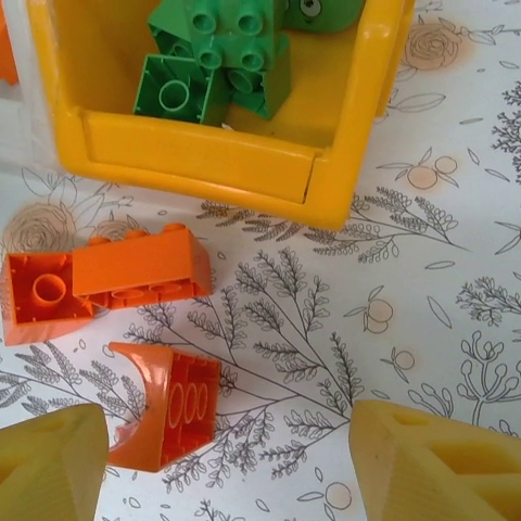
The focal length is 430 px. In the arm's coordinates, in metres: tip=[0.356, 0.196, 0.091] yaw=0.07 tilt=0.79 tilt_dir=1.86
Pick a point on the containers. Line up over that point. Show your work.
Containers: at (200, 164)
Spot straight below the gripper: (268, 413)
Error right in the image ~ -0.018 m
Error up in the image ~ 0.088 m
Image right, in the arm's axes = (cos(yaw), sin(yaw)) = (cos(0.07), sin(0.07)) = (0.998, 0.070)
Image up, in the arm's axes = (-sin(yaw), cos(yaw)) = (-0.070, 0.998)
Move = error right * image right + error up * image up = -0.018 * (0.998, 0.070) + 0.088 * (-0.070, 0.998) = (-0.024, 0.087) m
Target = tip + move = (0.356, 0.196) + (-0.024, 0.087) = (0.332, 0.283) m
Distance to move = sqrt((-0.024)**2 + 0.087**2) = 0.090 m
Lined up already (within 0.02 m)? 0.090 >= 0.02, so no
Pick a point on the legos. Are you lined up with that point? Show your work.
Legos: at (138, 271)
Spot straight below the gripper: (268, 413)
Error right in the image ~ -0.043 m
Error up in the image ~ 0.050 m
Image right, in the arm's axes = (cos(yaw), sin(yaw)) = (cos(0.07), sin(0.07)) = (0.998, 0.070)
Image up, in the arm's axes = (-sin(yaw), cos(yaw)) = (-0.070, 0.998)
Move = error right * image right + error up * image up = -0.043 * (0.998, 0.070) + 0.050 * (-0.070, 0.998) = (-0.046, 0.047) m
Target = tip + move = (0.356, 0.196) + (-0.046, 0.047) = (0.310, 0.243) m
Distance to move = sqrt((-0.046)**2 + 0.047**2) = 0.066 m
Lined up (within 0.02 m)? 0.066 >= 0.02, so no
